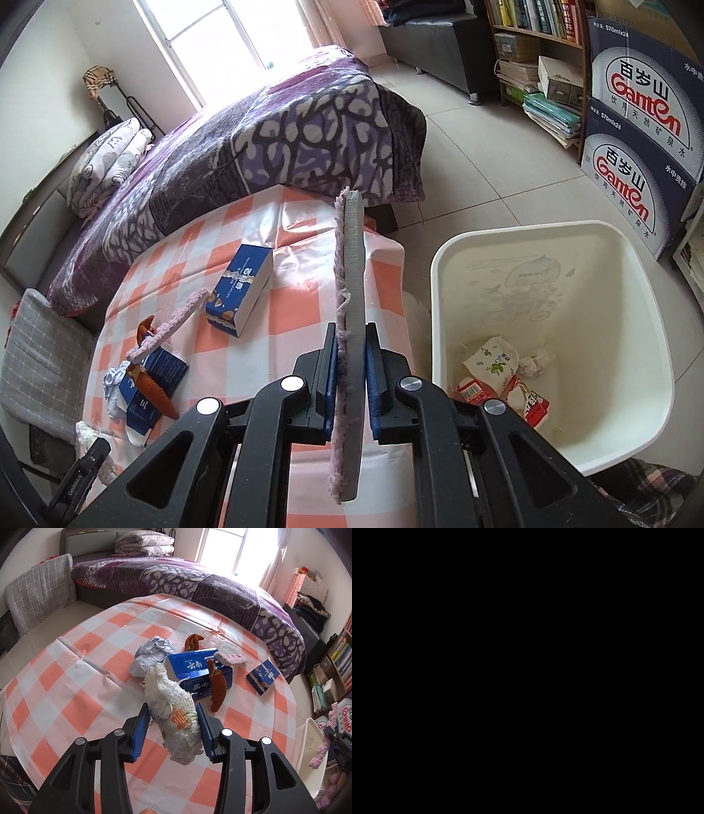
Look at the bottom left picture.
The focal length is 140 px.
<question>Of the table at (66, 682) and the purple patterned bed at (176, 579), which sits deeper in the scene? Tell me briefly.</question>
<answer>The purple patterned bed is further away.</answer>
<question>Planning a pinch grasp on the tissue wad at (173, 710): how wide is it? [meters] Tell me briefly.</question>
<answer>Looks like 0.036 meters.</answer>
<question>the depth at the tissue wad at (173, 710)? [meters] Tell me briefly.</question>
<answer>Roughly 0.100 meters.</answer>
